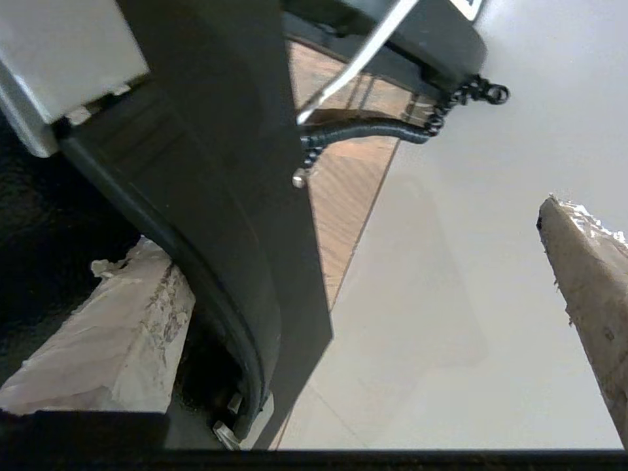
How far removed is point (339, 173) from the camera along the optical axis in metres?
0.42

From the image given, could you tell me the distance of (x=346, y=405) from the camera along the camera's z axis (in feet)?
1.50

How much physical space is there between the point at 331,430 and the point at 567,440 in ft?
0.82

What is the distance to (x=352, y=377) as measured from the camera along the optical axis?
0.45 m

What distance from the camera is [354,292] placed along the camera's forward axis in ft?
1.45

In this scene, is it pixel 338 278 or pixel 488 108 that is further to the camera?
pixel 338 278

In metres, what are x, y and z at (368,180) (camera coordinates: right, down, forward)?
(0.056, -0.056, 0.426)

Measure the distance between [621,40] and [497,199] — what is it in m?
0.14

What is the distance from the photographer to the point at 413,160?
39.0 cm

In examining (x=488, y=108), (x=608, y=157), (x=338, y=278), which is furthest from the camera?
(x=338, y=278)

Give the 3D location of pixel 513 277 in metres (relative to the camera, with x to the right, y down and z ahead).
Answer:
(0.160, 0.034, 0.327)

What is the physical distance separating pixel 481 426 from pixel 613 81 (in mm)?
287

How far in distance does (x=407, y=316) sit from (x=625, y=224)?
0.20 meters

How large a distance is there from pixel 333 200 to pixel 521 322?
208 millimetres

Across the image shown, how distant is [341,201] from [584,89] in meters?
0.23

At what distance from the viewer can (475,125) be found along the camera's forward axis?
0.35 meters

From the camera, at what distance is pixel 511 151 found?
1.072 feet

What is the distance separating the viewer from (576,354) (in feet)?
0.97

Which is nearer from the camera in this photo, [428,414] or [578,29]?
[578,29]

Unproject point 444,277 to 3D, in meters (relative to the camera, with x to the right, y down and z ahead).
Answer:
(0.117, 0.038, 0.370)

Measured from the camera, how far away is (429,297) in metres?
0.38

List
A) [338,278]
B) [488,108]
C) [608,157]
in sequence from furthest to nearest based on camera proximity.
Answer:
[338,278] → [488,108] → [608,157]

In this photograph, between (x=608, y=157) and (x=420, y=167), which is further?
(x=420, y=167)
